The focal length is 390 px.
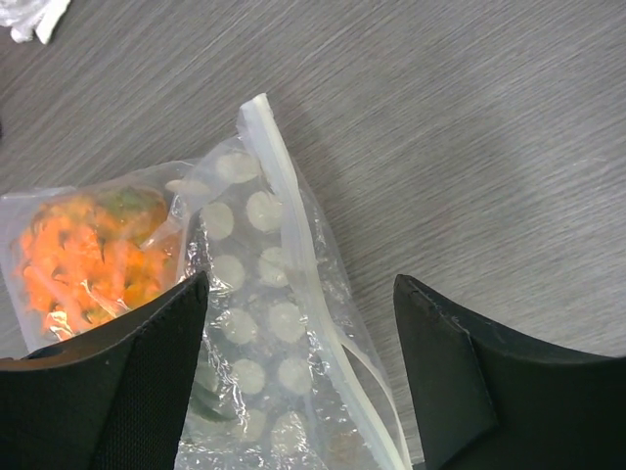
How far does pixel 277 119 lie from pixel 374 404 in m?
0.210

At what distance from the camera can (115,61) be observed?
0.999 ft

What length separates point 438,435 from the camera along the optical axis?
10.3 cm

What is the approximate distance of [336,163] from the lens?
0.844 ft

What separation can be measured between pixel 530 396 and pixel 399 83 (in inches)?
8.49

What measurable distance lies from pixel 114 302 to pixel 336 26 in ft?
0.716

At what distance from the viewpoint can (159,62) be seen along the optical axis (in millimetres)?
292

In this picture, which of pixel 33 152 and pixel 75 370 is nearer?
pixel 75 370

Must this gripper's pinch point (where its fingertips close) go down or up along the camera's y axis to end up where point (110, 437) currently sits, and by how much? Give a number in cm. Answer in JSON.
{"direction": "down", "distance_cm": 2.1}

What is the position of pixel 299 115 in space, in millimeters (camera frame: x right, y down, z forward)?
(-10, -83, 262)

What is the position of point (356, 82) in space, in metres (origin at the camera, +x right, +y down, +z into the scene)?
(0.027, -0.100, 0.247)

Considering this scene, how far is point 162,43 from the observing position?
0.289m

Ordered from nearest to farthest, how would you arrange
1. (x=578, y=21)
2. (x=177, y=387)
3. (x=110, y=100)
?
(x=177, y=387)
(x=578, y=21)
(x=110, y=100)

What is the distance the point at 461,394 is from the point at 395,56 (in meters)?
0.211

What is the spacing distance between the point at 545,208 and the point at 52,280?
0.292m

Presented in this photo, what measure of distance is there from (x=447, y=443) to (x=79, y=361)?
8.8 centimetres

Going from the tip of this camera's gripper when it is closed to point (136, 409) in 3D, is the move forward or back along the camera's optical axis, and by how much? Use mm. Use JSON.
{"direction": "back", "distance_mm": 64}

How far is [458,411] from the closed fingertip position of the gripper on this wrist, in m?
0.074

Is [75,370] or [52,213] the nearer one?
[75,370]

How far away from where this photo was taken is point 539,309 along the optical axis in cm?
22.8

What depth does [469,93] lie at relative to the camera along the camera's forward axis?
0.745 feet

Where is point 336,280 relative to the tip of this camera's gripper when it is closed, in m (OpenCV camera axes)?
(0.019, 0.012, 0.116)

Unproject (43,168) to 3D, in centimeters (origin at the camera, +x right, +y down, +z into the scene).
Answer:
(-24.4, -6.1, 34.3)

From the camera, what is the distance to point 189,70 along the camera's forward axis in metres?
0.284

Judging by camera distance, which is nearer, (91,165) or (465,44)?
(465,44)

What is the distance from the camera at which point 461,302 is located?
0.794ft

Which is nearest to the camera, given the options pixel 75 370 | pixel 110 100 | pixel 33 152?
pixel 75 370
